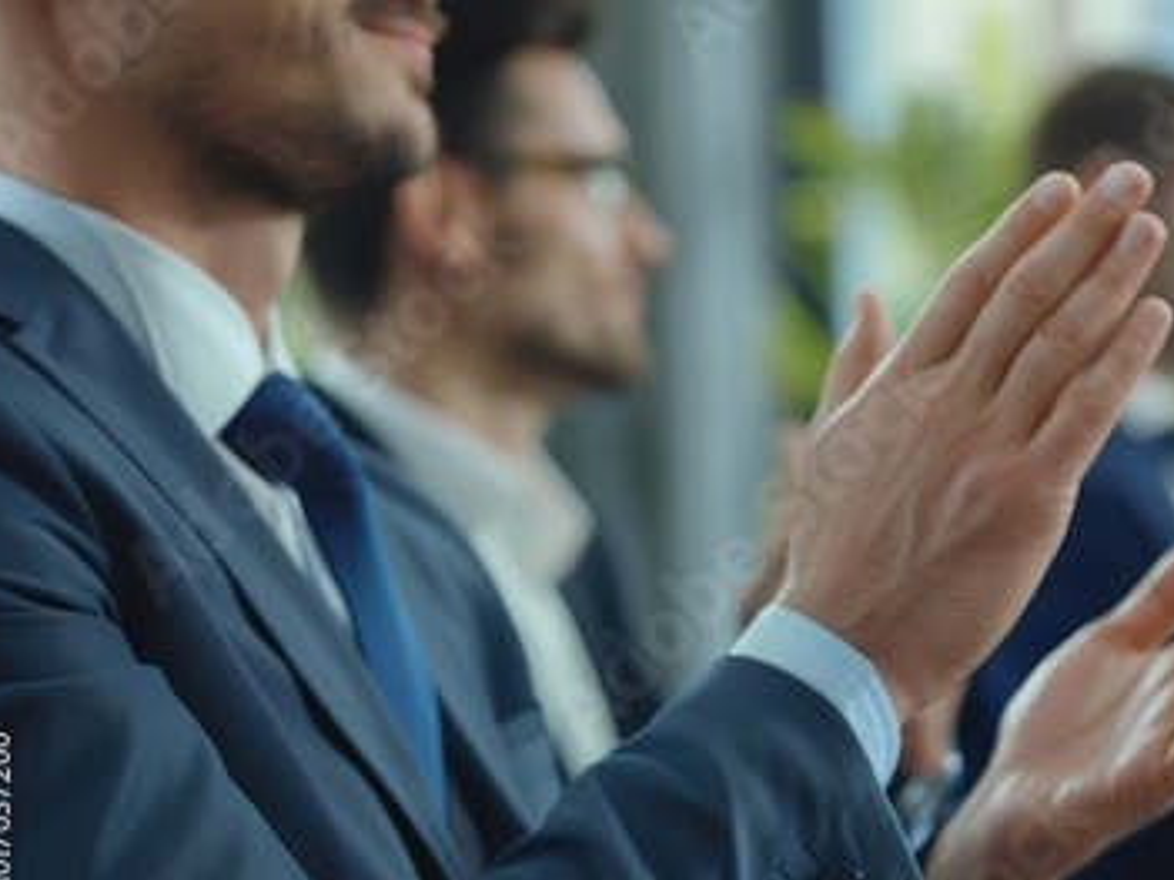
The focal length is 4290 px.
Camera distance of the navy blue necktie at (346, 547) in feet? Roughly 5.6 feet.
